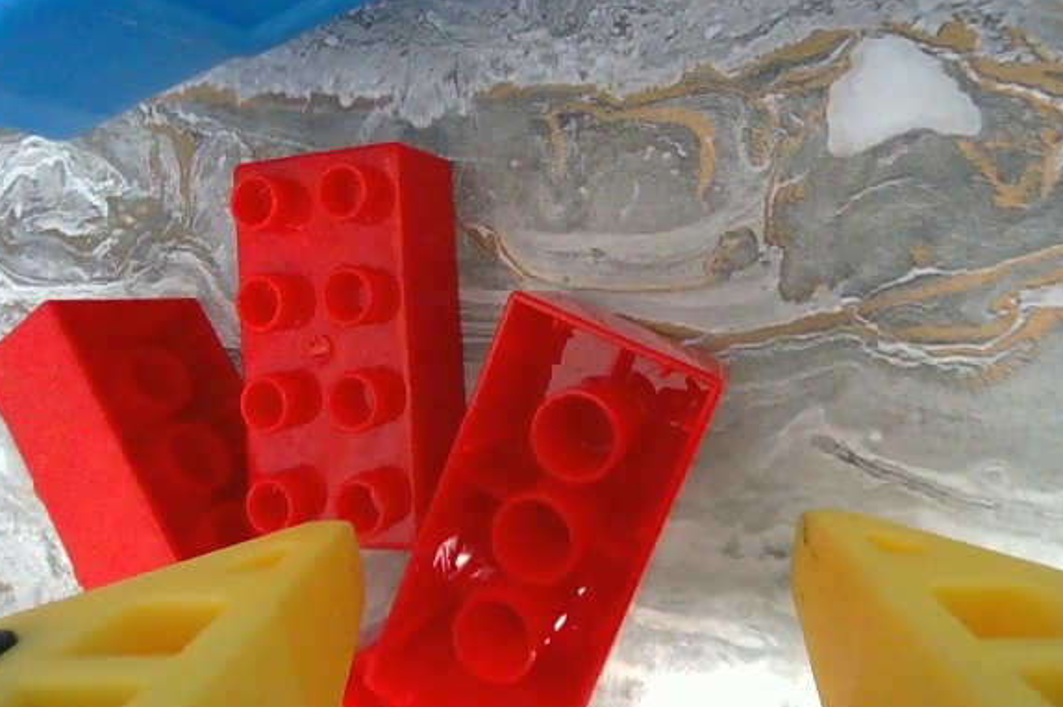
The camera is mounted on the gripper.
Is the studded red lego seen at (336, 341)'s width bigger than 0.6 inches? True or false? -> True
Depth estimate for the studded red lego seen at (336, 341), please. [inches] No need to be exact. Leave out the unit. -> 5
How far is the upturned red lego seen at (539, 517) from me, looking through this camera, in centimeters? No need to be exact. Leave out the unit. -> 10
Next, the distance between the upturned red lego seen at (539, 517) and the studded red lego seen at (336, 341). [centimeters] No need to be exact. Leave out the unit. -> 4
